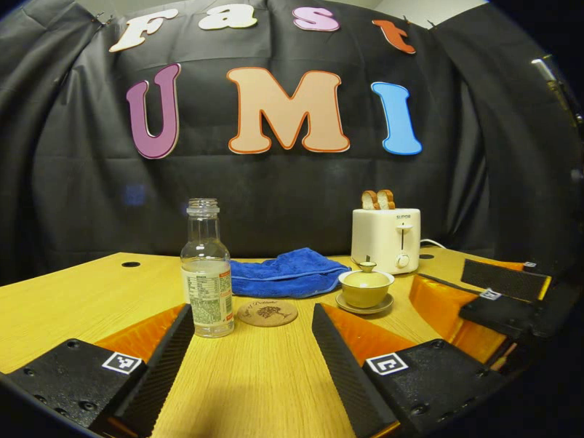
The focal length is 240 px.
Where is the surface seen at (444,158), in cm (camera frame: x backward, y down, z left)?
(-65.2, -22.1, -53.8)

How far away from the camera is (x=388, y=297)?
332mm

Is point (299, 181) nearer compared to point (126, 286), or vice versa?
point (126, 286)

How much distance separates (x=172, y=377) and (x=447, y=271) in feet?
1.874

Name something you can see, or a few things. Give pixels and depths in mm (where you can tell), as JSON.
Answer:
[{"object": "blue cloth", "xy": [287, 272], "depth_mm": 449}, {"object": "water bottle", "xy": [206, 270]}, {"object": "coaster", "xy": [267, 313], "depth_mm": 331}, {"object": "white toaster", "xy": [386, 239], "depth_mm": 462}, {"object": "teacup", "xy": [366, 288], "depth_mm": 302}]

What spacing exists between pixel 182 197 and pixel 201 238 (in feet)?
1.459

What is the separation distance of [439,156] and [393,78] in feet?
1.140

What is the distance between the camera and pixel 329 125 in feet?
2.076

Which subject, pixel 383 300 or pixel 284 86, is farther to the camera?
pixel 284 86

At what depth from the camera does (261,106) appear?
1.948 feet

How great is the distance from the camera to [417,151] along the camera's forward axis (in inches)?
25.65

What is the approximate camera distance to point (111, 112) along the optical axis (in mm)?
547

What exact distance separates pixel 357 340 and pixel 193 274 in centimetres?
19.3

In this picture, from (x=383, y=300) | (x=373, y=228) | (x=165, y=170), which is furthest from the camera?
(x=165, y=170)

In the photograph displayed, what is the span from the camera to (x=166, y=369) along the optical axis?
0.077 metres

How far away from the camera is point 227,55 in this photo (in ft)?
1.847

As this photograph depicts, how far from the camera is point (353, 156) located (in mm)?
663

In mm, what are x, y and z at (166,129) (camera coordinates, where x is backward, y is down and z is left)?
(-577, -306, 371)
